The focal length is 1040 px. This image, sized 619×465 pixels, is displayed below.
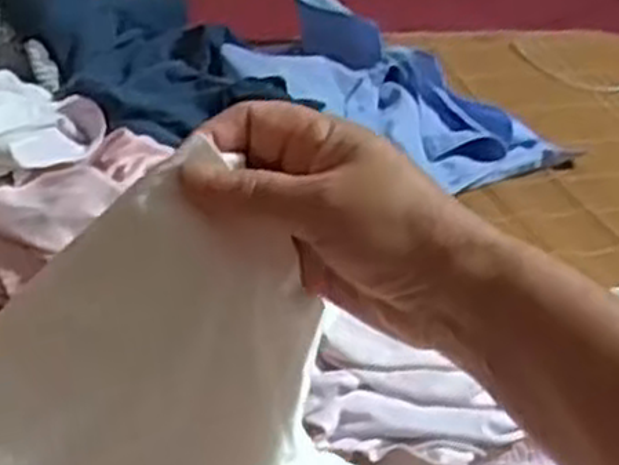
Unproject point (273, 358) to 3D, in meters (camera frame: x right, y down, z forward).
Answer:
(-0.015, 0.053, 0.443)

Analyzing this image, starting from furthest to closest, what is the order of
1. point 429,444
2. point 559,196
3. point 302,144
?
point 559,196, point 429,444, point 302,144

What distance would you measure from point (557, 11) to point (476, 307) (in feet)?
4.148

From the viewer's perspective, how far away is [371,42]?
114.3cm

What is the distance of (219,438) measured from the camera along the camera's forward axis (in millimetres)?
426

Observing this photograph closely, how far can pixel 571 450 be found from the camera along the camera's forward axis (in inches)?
14.85

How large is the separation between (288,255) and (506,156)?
67.1 centimetres

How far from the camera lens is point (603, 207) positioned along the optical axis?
106.8cm

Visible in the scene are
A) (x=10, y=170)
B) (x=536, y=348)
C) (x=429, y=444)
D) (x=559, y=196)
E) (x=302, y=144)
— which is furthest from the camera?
(x=559, y=196)

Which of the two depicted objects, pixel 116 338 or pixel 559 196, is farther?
pixel 559 196

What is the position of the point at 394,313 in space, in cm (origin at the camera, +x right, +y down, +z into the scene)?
(3.4, 3.2, 41.4)

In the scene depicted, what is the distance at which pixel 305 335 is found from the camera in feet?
1.503

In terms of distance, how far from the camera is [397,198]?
0.397 metres

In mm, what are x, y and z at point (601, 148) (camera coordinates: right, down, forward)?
(322, -93, 1138)

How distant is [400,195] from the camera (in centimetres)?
39.8

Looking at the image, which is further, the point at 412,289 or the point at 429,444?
the point at 429,444

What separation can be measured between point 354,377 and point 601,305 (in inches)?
12.98

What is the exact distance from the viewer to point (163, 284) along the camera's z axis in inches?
16.03

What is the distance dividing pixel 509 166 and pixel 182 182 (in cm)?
69.9

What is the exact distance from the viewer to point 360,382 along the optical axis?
2.249ft

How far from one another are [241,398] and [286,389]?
0.081 feet

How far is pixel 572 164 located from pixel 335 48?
29.3 centimetres
